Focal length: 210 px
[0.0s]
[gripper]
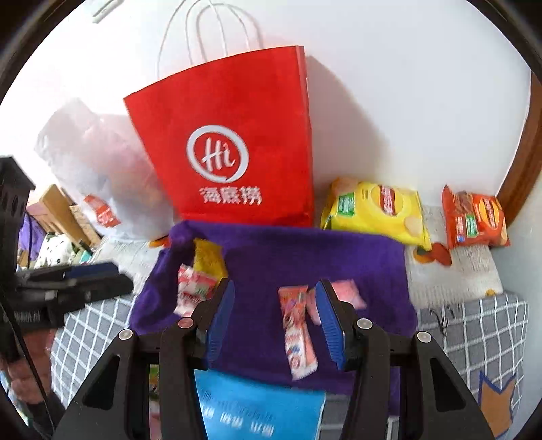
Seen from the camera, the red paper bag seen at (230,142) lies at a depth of 0.222 m.
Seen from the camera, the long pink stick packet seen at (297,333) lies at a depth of 0.203 m.
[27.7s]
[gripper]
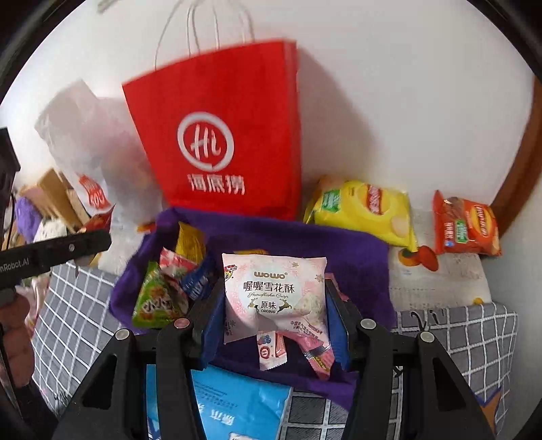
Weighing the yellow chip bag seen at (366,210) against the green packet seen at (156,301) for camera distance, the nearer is the green packet.
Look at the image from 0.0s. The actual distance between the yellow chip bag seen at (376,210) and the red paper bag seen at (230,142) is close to 0.230 m.
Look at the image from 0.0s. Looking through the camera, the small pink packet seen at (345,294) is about 0.229 m away.
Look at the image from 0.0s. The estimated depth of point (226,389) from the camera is 0.147 m.
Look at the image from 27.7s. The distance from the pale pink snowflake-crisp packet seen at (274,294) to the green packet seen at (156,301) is 0.187 m.
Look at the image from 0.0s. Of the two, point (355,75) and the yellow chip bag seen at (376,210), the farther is the yellow chip bag seen at (376,210).
